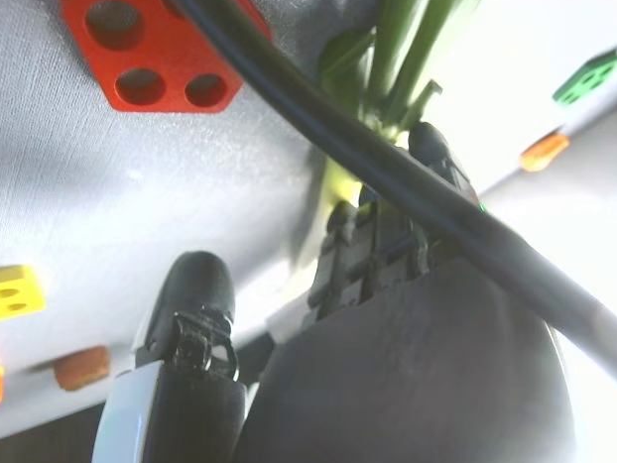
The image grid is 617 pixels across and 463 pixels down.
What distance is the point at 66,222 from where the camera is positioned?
145 millimetres

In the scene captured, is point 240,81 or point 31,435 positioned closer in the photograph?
point 240,81

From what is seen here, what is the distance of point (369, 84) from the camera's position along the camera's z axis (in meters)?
0.113

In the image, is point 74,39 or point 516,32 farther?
point 516,32

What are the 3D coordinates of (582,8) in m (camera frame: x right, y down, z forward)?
(0.144, -0.118, 0.158)

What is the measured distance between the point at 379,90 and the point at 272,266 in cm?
23.7

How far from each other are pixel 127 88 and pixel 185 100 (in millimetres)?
16

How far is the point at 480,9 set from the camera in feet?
0.428

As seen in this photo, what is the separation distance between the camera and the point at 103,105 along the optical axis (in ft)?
0.343

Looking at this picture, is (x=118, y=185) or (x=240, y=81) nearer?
(x=240, y=81)

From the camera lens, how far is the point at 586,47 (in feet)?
0.643

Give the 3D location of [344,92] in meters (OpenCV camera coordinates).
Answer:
(0.013, -0.048, 0.113)

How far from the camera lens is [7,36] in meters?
0.078

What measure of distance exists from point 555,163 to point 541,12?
34.2 cm

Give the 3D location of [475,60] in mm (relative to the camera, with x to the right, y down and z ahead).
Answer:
(86, -88, 161)

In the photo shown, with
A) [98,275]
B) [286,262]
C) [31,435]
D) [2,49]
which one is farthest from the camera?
[31,435]

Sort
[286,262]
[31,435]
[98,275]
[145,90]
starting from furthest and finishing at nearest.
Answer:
[31,435], [286,262], [98,275], [145,90]

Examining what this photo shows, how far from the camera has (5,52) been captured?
0.266ft

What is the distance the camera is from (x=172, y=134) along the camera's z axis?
125mm

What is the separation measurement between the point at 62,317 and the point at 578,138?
57.6 centimetres

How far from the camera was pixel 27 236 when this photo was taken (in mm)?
141

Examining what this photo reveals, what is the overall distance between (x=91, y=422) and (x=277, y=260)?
57.9 cm
